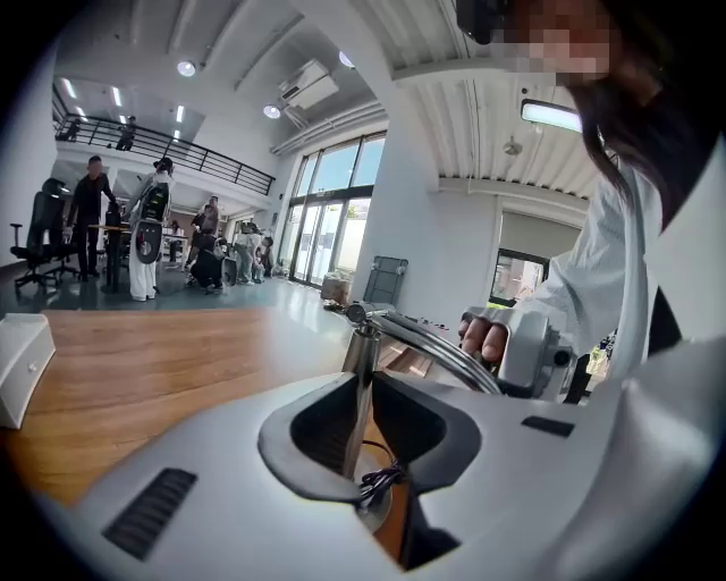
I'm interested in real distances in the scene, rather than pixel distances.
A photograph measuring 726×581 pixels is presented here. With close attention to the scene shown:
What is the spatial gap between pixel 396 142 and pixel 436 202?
1729 mm

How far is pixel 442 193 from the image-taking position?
246.8 centimetres

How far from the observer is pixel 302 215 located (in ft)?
15.335

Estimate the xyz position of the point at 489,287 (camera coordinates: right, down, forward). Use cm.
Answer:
(184.4, -4.8, 215.9)

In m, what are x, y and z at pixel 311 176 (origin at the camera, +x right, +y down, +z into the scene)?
(-1.574, -3.540, 4.600)

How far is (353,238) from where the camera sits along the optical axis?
385.6 cm

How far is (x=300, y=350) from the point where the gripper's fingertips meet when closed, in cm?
47.7

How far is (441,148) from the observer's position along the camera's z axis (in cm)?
172.1

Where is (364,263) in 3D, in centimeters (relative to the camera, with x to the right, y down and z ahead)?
(4.2, -51.8, 323.2)

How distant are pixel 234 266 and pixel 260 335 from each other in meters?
2.554

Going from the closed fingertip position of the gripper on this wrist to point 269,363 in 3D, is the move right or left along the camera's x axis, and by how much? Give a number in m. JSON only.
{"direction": "left", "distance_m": 0.251}

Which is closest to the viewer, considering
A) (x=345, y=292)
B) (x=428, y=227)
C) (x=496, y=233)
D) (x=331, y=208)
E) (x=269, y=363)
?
(x=269, y=363)

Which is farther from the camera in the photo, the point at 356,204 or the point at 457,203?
the point at 356,204

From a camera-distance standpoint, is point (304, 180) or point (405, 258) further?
point (304, 180)

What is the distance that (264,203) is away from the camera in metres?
5.194

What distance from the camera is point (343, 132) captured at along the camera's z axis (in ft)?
12.071

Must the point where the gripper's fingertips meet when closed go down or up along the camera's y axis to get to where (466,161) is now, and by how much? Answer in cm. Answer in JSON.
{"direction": "up", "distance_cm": 183.9}

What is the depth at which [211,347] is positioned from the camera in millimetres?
361

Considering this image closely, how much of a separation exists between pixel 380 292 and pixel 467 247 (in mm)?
1575

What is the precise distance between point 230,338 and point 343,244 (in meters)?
3.783

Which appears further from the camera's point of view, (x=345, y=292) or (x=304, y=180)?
(x=304, y=180)

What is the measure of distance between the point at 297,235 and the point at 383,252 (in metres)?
3.015

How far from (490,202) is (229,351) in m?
3.246

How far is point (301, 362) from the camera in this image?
1.471 feet

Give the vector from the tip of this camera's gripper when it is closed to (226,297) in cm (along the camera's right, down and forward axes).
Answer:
(-196.6, 4.6, 197.8)

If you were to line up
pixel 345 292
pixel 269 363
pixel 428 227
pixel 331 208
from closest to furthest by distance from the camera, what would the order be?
1. pixel 269 363
2. pixel 428 227
3. pixel 345 292
4. pixel 331 208

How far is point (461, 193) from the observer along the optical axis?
231.7cm
